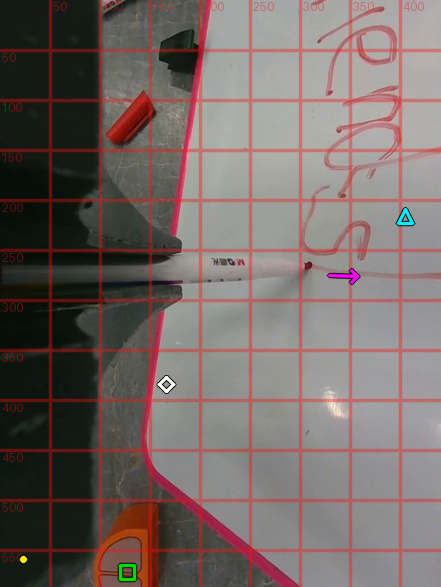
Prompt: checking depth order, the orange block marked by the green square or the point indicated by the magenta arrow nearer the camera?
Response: point indicated by the magenta arrow

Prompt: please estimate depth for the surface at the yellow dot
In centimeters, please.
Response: 3.0

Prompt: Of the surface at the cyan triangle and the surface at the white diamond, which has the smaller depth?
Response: surface at the cyan triangle

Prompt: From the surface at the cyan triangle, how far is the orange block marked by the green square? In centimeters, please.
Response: 28.7

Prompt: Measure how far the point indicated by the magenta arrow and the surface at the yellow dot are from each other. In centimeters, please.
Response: 15.2

